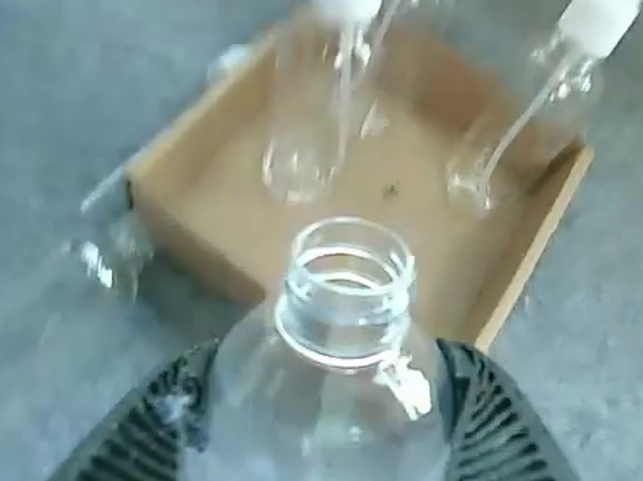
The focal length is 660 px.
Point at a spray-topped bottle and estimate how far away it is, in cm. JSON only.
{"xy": [556, 91], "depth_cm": 26.4}
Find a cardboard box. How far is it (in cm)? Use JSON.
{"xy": [206, 209], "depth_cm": 30.1}
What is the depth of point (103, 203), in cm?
29.3
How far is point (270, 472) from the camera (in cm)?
10.5
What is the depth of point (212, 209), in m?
0.30
